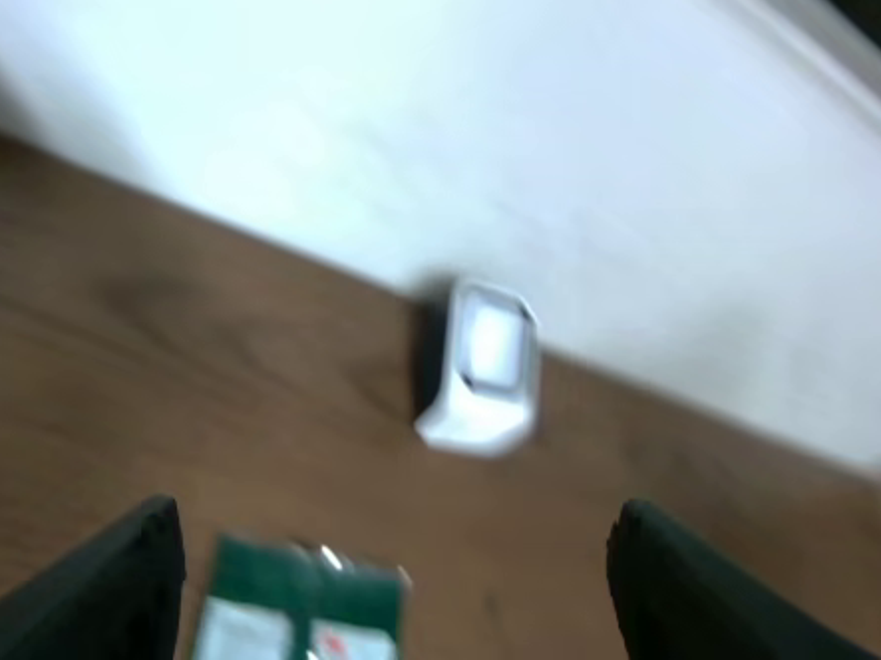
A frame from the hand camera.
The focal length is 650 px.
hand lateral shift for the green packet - 6 cm left
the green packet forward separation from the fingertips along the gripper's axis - 22 cm
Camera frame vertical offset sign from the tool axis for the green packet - down
